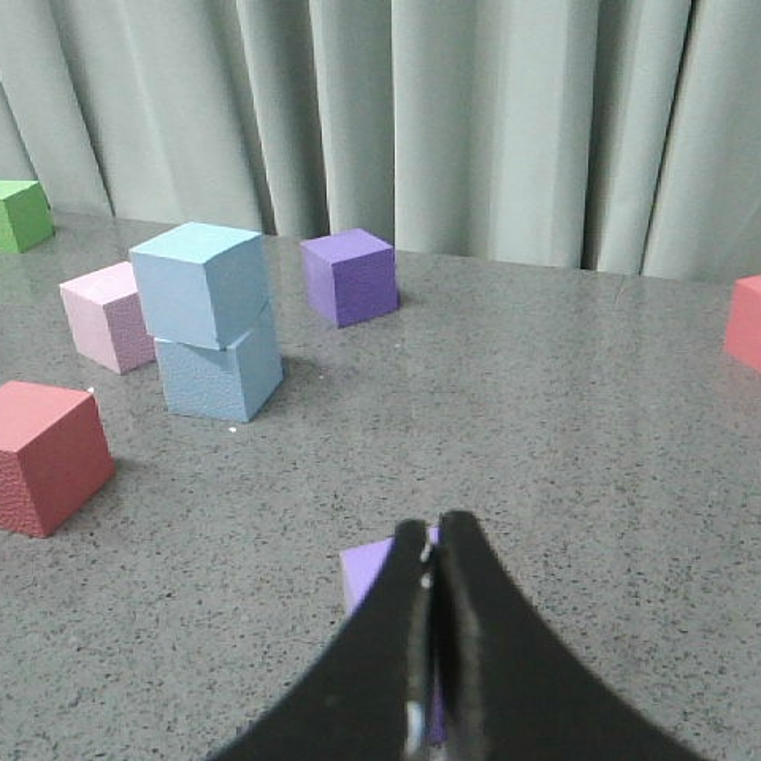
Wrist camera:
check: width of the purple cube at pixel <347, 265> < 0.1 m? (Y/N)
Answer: Y
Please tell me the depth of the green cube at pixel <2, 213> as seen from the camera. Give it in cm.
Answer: 80.6
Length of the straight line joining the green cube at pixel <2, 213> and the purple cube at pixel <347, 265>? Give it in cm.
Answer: 41.2
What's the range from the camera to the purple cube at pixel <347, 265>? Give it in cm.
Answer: 64.0
